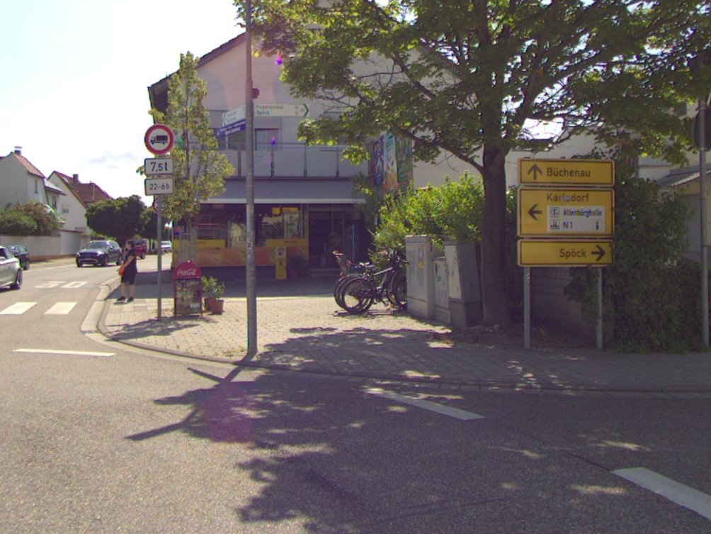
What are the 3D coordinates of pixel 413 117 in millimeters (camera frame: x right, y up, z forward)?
(818, 2105, 10277)

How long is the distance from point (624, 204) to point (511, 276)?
292cm

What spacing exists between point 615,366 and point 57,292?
1538 centimetres

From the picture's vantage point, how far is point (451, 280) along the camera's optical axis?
1174 cm

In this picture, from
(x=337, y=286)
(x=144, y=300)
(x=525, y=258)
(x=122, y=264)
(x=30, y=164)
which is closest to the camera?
(x=525, y=258)

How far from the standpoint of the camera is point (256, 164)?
23457mm

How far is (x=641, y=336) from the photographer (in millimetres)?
10414

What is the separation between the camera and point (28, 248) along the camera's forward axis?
149ft

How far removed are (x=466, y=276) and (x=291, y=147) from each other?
13391 millimetres

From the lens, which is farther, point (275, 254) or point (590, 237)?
point (275, 254)

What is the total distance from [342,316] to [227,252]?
1242cm

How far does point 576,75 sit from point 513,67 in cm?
169

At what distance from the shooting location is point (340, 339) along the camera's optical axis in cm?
1017

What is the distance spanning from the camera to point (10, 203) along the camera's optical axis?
43.0m

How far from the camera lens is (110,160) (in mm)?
13051

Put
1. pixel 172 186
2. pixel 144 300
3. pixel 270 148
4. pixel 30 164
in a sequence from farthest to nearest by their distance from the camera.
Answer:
pixel 30 164
pixel 270 148
pixel 144 300
pixel 172 186

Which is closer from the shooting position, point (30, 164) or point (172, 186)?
point (172, 186)

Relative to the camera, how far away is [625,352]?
961 cm

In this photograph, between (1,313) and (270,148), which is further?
(270,148)

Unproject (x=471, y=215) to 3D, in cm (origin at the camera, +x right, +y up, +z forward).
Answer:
(195, 87, 1239)

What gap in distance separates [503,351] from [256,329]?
4.11 metres

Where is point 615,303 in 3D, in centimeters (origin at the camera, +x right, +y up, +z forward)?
(363, -48, 1050)

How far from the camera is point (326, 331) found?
11.0 metres
